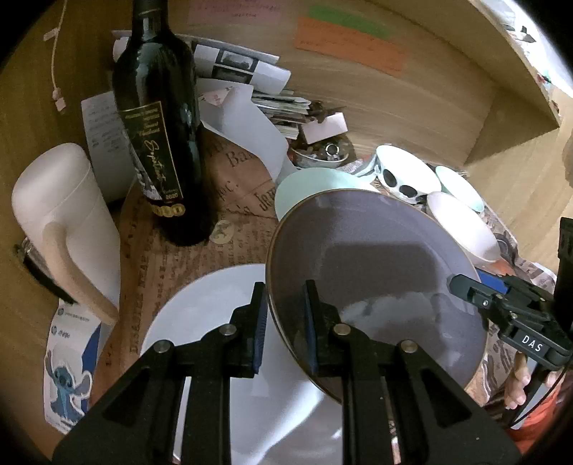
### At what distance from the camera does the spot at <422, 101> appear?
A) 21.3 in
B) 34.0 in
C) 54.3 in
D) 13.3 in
D)

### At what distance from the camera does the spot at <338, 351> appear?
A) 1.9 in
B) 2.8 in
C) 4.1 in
B)

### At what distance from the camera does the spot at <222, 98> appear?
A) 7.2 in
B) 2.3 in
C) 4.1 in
A)

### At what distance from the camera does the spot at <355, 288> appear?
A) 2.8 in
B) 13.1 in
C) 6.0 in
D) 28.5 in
C)

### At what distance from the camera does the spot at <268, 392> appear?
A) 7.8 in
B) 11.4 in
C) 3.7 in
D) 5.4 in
D)

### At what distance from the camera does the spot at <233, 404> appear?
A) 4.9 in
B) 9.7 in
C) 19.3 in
A)

